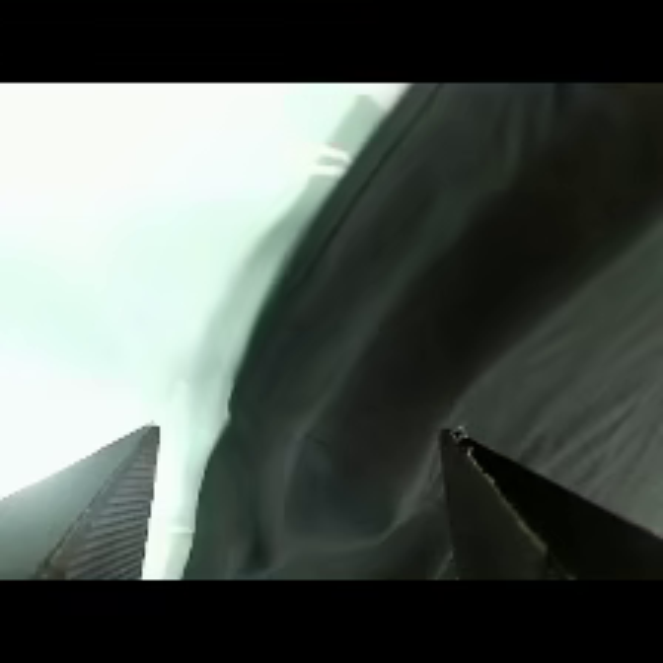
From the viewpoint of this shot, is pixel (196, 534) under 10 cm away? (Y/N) N
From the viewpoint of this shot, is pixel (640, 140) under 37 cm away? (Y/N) Y
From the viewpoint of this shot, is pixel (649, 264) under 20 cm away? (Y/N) N
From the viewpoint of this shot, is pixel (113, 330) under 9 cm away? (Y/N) N
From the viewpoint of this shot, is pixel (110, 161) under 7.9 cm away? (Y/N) N
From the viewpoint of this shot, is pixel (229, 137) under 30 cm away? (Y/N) Y
